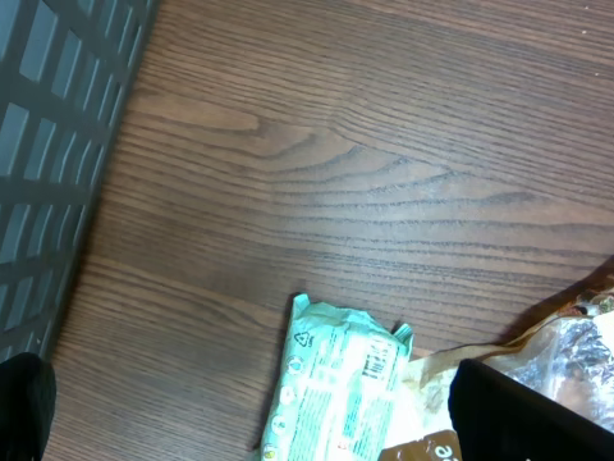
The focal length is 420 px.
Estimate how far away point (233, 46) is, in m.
0.281
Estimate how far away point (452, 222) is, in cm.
27.4
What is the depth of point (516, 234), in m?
0.271
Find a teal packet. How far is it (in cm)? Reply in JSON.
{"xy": [344, 359], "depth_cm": 25.7}
